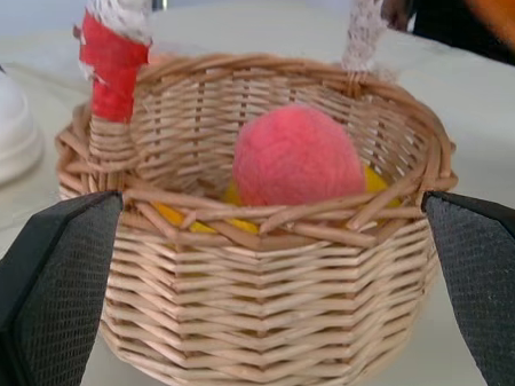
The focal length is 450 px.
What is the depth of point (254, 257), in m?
0.153
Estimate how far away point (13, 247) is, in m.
0.069
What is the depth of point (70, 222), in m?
0.076
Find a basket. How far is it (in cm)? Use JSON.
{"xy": [284, 313], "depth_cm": 16.9}
